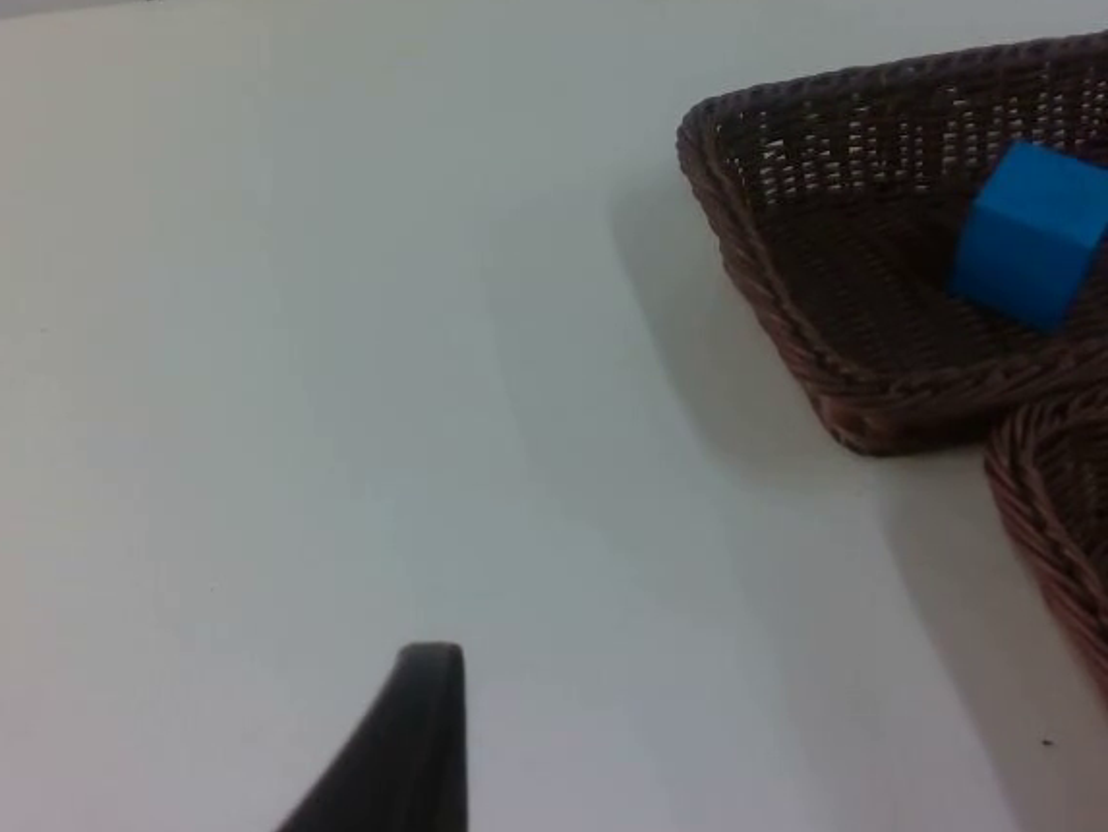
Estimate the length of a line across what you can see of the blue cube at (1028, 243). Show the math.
Real size ~ 6.7 cm
Edges: (1000, 311), (1064, 157)
Size in pixels = sqrt((1064 - 1000)**2 + (311 - 157)**2) = 167 px
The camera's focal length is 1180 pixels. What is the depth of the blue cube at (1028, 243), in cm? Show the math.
Distance from the camera = focal length * real size / size in pixels = 1180 * 6.7 / 167 = 47.3 cm
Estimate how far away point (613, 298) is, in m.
0.553
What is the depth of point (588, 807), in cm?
39.6
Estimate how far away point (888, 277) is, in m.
0.532
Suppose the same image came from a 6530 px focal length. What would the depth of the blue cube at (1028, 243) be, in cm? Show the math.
Distance from the camera = focal length * real size / size in pixels = 6530 * 6.7 / 167 = 262.0 cm
